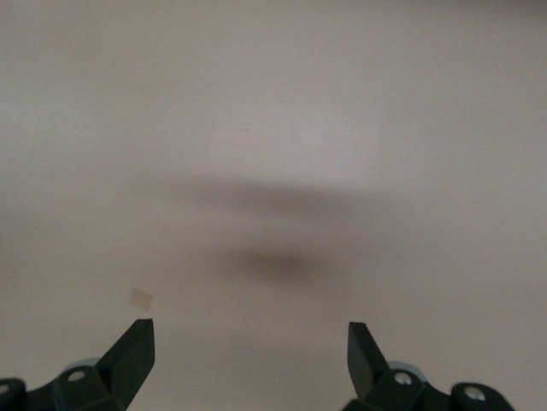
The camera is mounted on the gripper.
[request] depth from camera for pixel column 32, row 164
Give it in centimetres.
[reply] 42.1 centimetres.
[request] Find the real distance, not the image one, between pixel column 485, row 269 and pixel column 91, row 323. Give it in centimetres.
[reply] 51.6 centimetres.
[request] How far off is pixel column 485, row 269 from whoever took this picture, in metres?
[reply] 0.401 metres.
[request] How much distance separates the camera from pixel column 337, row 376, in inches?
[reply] 17.0 inches.
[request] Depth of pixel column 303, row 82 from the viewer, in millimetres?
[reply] 385 millimetres.
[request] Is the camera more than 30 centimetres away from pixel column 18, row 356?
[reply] Yes.
